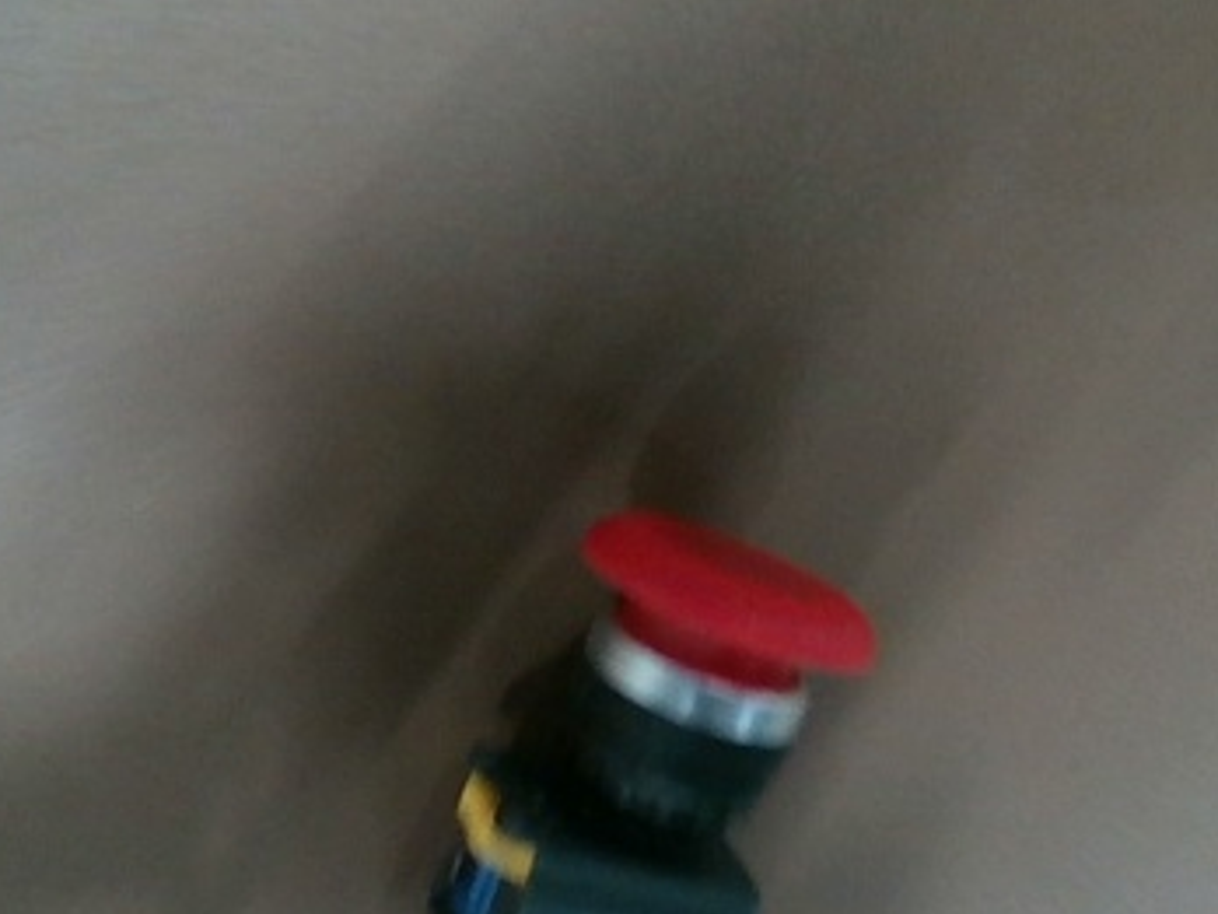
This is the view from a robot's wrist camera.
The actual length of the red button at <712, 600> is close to 3.8 centimeters.
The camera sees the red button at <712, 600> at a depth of 16.4 centimeters.
